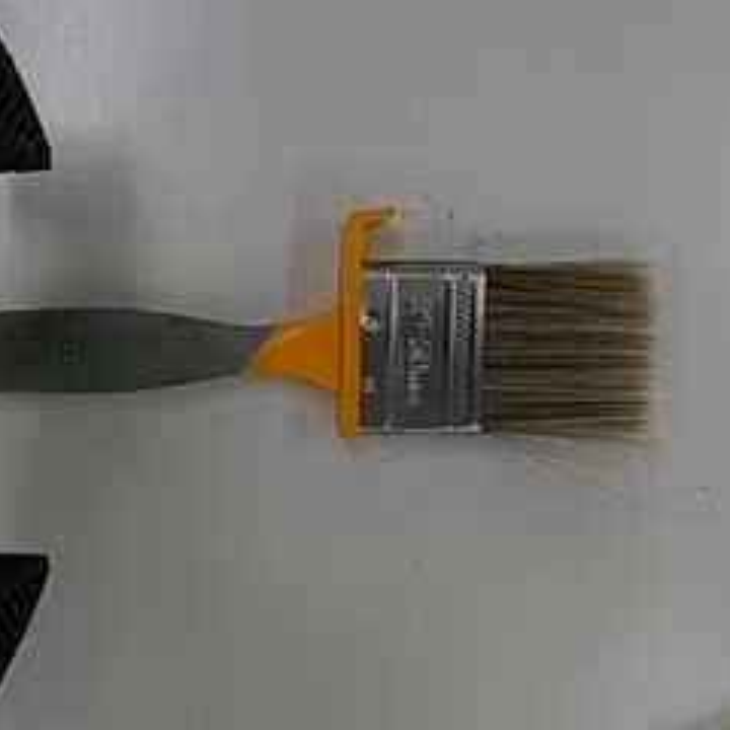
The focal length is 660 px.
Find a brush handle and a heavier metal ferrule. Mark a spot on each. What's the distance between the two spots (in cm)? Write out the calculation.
Brush handle: at (31, 351), depth ≈ 18.0 cm
Heavier metal ferrule: at (421, 296), depth ≈ 18.3 cm
Gap in the image plane ≈ 10.8 cm
Depth gap = 18.3 - 18.0 = 0.3 cm
Total distance = √(gap in the image plane² + depth gap²) = √(10.8² + 0.3²) = 10.8 cm
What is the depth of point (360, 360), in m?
0.18
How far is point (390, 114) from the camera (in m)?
0.19
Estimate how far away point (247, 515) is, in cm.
20.0
